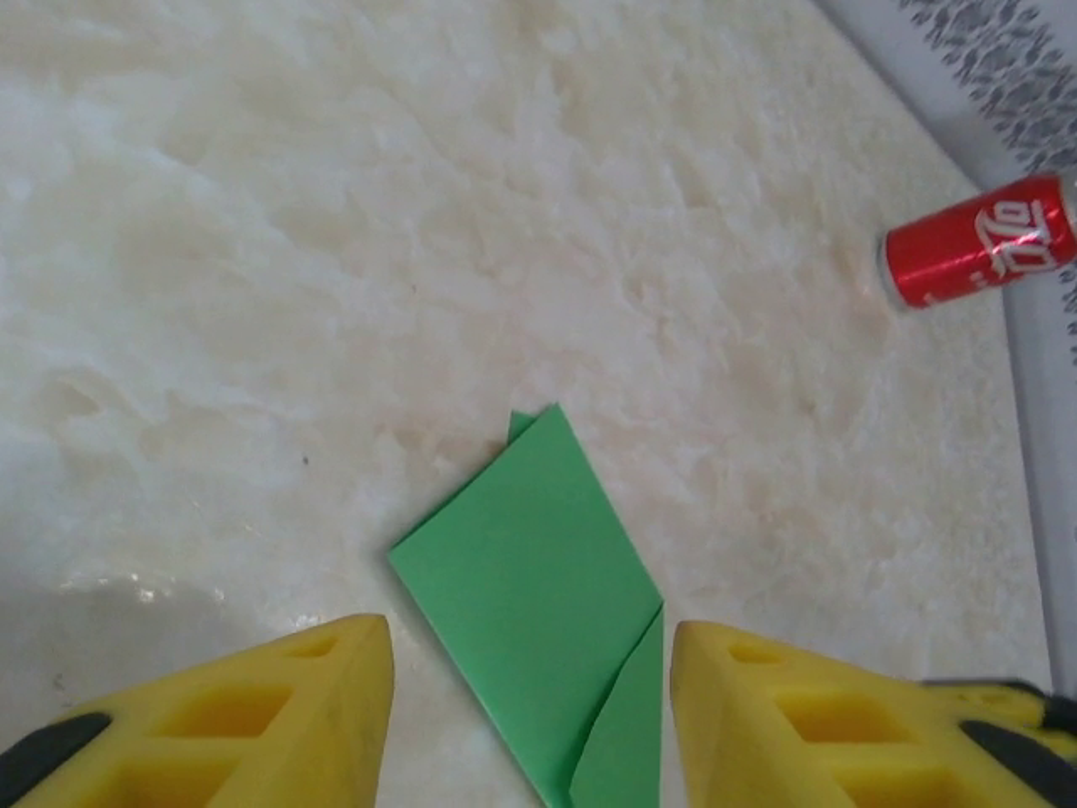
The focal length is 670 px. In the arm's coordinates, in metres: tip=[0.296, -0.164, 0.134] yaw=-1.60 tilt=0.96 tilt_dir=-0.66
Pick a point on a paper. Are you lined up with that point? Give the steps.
Paper: pixel (530, 590)
Spot straight below the gripper: (250, 620)
Gap right in the image ≈ 0.095 m
Gap up in the image ≈ 0.010 m
Image right, in the arm's axes = (cos(yaw), sin(yaw)) = (cos(-1.60), sin(-1.60)) = (-0.029, -1.000)
Image up, in the arm's axes = (-sin(yaw), cos(yaw)) = (1.000, -0.029)
Move = gap right × image right + gap up × image up = 0.095 × (-0.029, -1.000) + 0.010 × (1.000, -0.029) = (0.007, -0.095) m
Goal = tip + move = (0.296, -0.164) + (0.007, -0.095) = (0.303, -0.259) m
Length of the move = √(0.007² + (-0.095)²) = 0.095 m
Lined up (within 0.02 m)? 0.095 ≥ 0.02, so no
